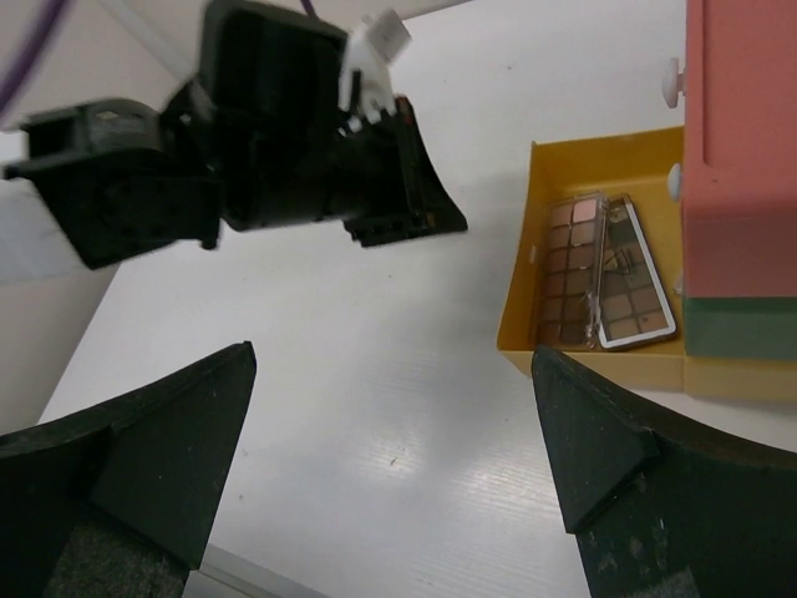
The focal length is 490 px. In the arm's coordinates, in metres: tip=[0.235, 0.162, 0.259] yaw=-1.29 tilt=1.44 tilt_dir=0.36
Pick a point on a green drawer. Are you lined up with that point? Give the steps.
Green drawer: pixel (741, 330)
Where the gripper would land if lowered vertically: (570, 488)
Error right in the picture ~ 0.112 m
Error up in the picture ~ 0.045 m
Picture right, in the arm's axes = (cos(yaw), sin(yaw)) = (cos(-1.29), sin(-1.29)) = (0.277, -0.961)
Picture up, in the arm's axes = (-sin(yaw), cos(yaw)) = (0.961, 0.277)
Move = error right * picture right + error up * picture up = 0.112 * (0.277, -0.961) + 0.045 * (0.961, 0.277) = (0.074, -0.095) m
Target = tip + move = (0.235, 0.162) + (0.074, -0.095) = (0.309, 0.067) m
Distance to move = sqrt(0.074**2 + (-0.095)**2) = 0.120 m
Lined up (within 0.02 m)? 0.120 >= 0.02, so no
